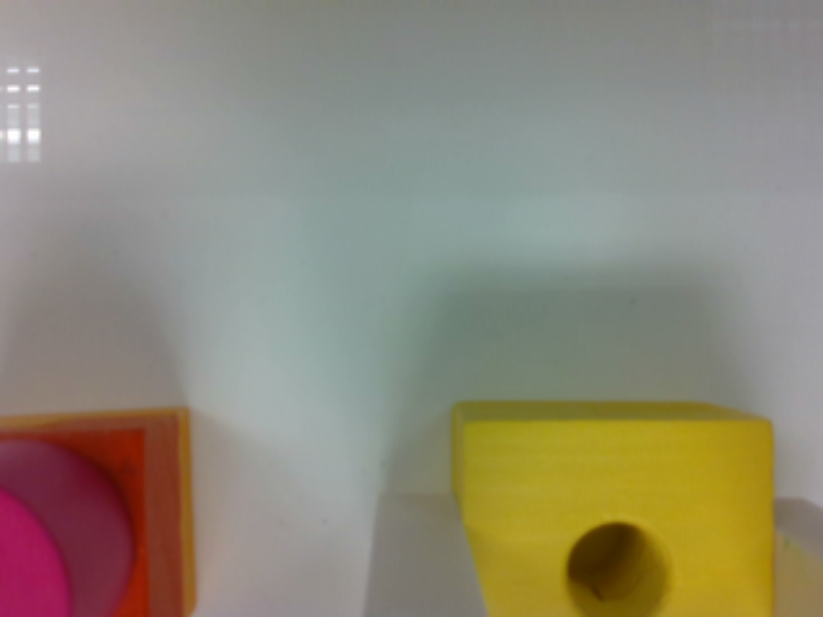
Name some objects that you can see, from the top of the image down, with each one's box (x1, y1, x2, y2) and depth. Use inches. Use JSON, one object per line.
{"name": "red wooden block", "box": [0, 409, 195, 617], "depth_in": 5.1}
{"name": "pink cylinder", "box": [0, 440, 134, 617], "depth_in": 4.3}

